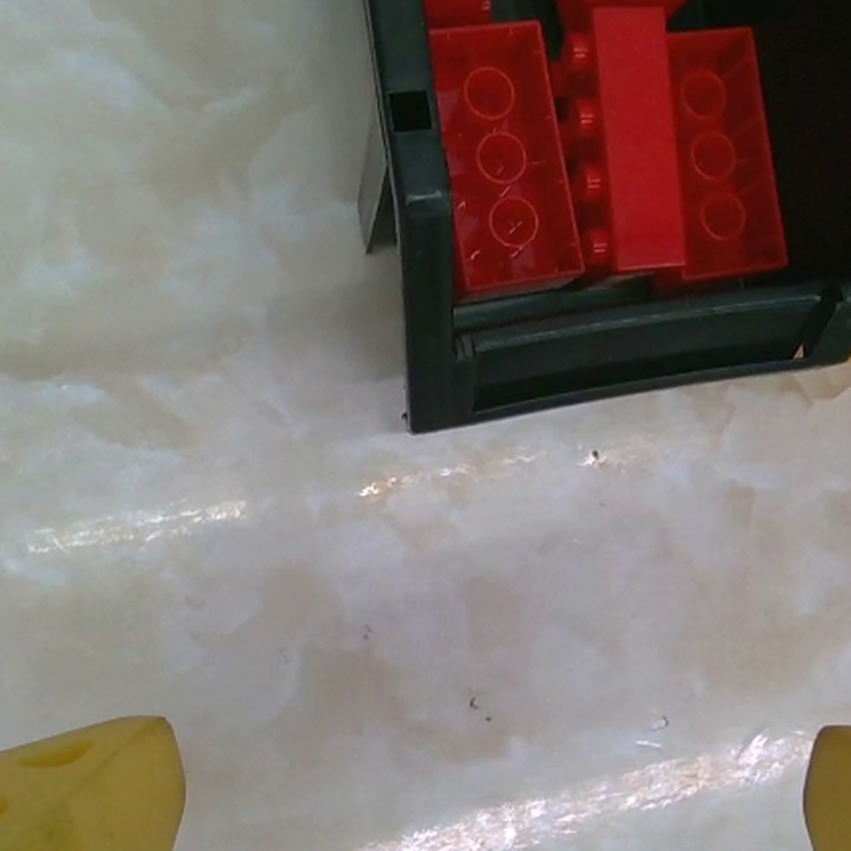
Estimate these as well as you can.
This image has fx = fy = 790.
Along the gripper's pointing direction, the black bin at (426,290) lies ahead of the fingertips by 0.08 m.
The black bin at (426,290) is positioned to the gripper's left.
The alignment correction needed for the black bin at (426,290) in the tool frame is 0.01 m to the left and 0.04 m up.
